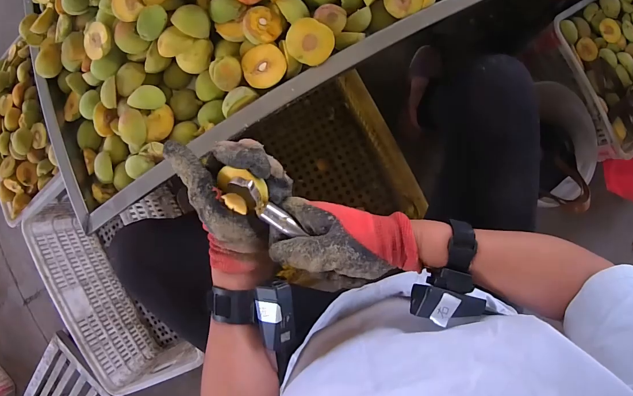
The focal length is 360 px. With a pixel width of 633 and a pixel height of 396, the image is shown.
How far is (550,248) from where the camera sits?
0.876ft

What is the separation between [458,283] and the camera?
11.59 inches

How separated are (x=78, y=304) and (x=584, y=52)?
1355mm

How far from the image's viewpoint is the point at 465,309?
29.6 centimetres

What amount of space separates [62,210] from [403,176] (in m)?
0.89

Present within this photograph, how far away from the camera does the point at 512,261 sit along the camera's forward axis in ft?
0.92

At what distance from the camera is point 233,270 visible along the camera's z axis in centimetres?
34.1

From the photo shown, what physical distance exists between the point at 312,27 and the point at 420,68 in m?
0.53

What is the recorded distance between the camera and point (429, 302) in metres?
0.29

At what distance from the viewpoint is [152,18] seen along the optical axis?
0.42 meters

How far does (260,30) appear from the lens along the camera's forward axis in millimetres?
440

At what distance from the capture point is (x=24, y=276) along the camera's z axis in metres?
1.02

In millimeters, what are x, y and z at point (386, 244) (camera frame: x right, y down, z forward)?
(62, 42, 309)

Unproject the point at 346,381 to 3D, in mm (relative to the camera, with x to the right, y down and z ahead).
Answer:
(26, 148, 258)

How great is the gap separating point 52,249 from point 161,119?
600mm

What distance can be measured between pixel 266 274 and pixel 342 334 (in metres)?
0.10

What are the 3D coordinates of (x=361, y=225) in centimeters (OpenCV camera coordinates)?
(3.9, 2.4, 31.1)

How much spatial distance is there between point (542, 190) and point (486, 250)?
1.844 feet
